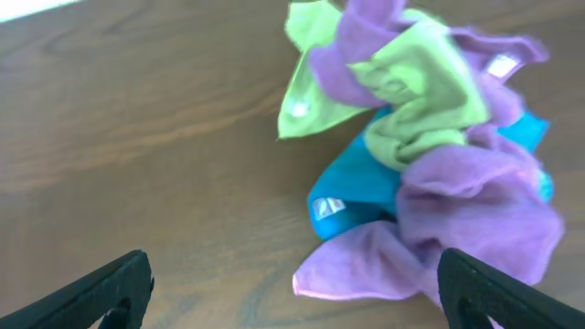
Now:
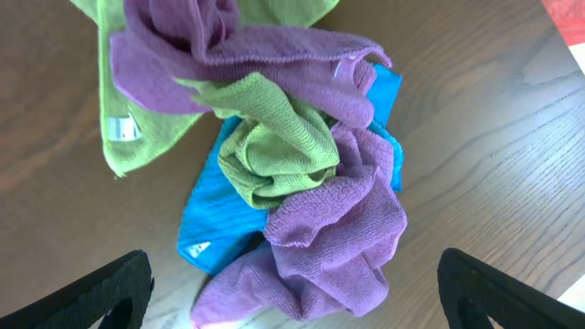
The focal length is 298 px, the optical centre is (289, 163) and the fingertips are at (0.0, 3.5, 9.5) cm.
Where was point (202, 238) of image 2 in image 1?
[334, 195]
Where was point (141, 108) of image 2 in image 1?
[316, 92]
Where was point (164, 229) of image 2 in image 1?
[297, 191]
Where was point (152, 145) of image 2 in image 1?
[311, 123]
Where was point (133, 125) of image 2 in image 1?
[304, 107]
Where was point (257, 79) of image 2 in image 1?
[431, 24]
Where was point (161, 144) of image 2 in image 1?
[318, 125]
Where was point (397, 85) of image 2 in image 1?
[543, 127]
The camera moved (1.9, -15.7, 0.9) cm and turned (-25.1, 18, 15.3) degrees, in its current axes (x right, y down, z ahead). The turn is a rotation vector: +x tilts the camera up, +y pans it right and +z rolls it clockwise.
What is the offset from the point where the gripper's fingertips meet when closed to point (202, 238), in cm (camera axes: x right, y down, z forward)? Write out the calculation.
Same point in image 1: (334, 195)
Lens distortion: small
With the camera's turn undone = (334, 195) rotated by (25.1, -18, -15.3) degrees = (228, 60)
Disparity in y = 60 - 238 = -178 px
Pixels from centre = 60 - 163 = -103 px
Depth = (focal length · move down - pixels from centre · move ahead) / disparity = (298 · (-15.7) - (-103) · 0.9) / (-178) = (-4678.6 - (-92.7)) / (-178) = -4585.9 / (-178) = 25.8 cm
Right of the camera = (x - centre x) · depth / focal length = (202 - 289) · 25.8 / 298 = -7.5 cm
Down from the camera = (y - centre y) · depth / focal length = (238 - 163) · 25.8 / 298 = 6.5 cm
From the fingertips = (right, down, depth) - fingertips = (-7.5, 6.5, 25.8) - (0.0, 3.5, 9.5) = (-7.5, 3.0, 16.3) cm
Would the fingertips close on that exact spot? no
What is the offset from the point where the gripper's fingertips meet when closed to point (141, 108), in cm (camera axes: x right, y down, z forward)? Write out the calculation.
Same point in image 1: (316, 92)
Lens distortion: small
With the camera's turn undone = (316, 92) rotated by (25.1, -18, -15.3) degrees = (168, -71)
Disparity in y = -71 - 108 = -179 px
Pixels from centre = -71 - 163 = -234 px
Depth = (focal length · move down - pixels from centre · move ahead) / disparity = (298 · (-15.7) - (-234) · 0.9) / (-179) = (-4678.6 - (-210.6)) / (-179) = -4468 / (-179) = 25.0 cm
Right of the camera ≈ -12.6 cm
Down from the camera ≈ -4.7 cm
From the fingertips = (right, down, depth) - fingertips = (-12.6, -4.7, 25.0) - (0.0, 3.5, 9.5) = (-12.6, -8.2, 15.5) cm
Would the fingertips close on that exact spot? no
